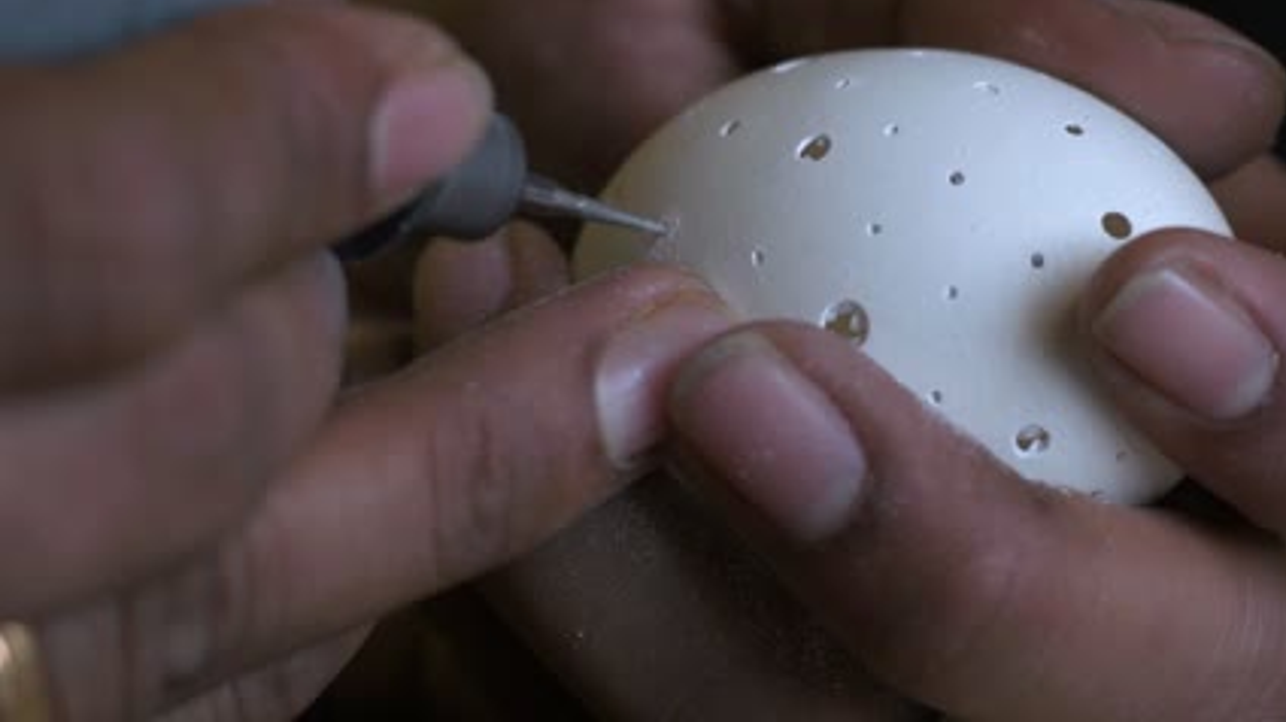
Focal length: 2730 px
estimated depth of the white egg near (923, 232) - 0.232 m
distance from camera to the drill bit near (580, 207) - 0.232 m
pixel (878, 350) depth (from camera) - 0.232 m
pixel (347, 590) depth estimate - 0.219 m
